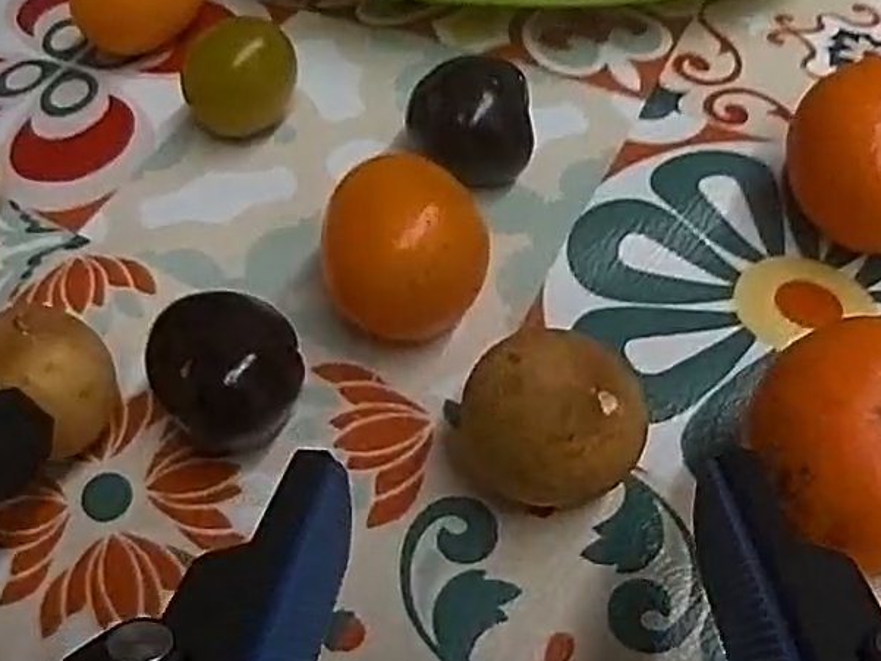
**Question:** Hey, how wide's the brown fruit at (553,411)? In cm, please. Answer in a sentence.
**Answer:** The brown fruit at (553,411) is approximately 2.8 centimetres in width.

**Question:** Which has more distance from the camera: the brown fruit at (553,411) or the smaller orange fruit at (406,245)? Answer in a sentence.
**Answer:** Out of the smaller orange fruit at (406,245) and the brown fruit at (553,411), the one further from the camera is the smaller orange fruit.

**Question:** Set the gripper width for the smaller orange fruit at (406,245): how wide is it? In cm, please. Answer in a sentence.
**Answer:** Measured across, the smaller orange fruit at (406,245) comes to 2.9 centimetres.

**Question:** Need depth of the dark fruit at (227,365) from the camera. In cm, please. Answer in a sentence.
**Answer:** The dark fruit at (227,365) lies at roughly 13.7 centimetres from the camera.

